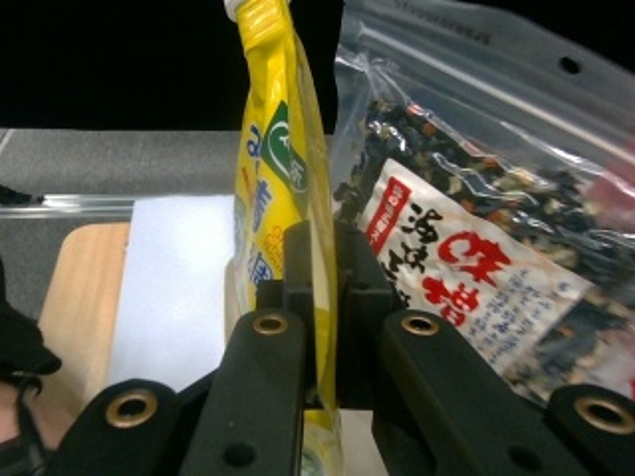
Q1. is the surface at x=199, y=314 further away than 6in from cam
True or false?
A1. true

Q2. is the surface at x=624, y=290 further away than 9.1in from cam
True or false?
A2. false

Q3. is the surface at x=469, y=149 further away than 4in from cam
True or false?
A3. true

